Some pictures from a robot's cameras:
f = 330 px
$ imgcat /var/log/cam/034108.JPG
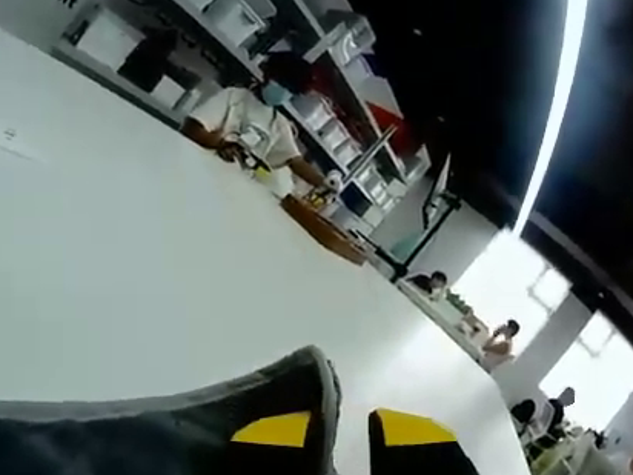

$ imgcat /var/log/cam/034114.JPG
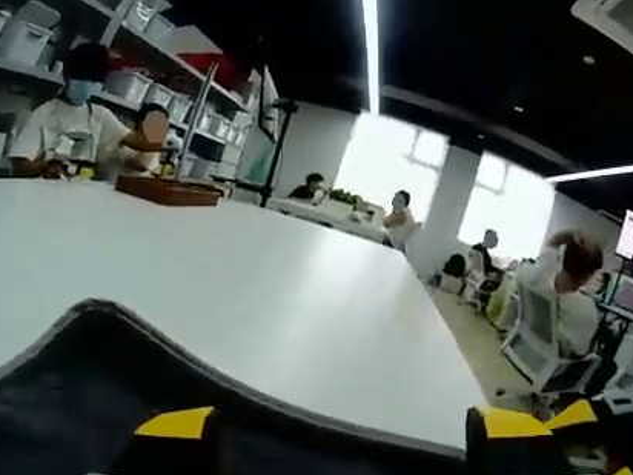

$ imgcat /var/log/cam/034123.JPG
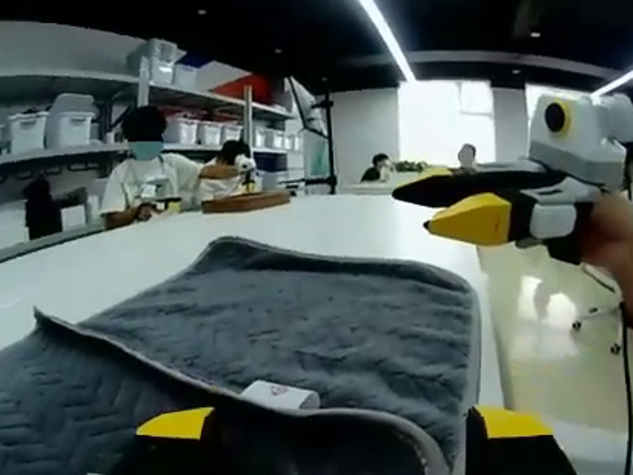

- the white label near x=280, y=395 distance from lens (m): 0.13
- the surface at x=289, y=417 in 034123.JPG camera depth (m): 0.11
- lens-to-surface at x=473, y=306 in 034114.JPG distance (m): 4.63
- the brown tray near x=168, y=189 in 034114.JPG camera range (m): 0.90
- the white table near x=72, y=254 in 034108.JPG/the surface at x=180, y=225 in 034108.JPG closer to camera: white table near x=72, y=254 in 034108.JPG
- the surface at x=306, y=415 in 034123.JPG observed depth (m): 0.11
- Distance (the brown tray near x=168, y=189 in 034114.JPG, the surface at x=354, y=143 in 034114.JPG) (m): 4.71
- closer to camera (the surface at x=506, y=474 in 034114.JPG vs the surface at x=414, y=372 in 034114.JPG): surface at x=506, y=474 in 034114.JPG
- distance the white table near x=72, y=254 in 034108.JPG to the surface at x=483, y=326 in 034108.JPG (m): 3.49
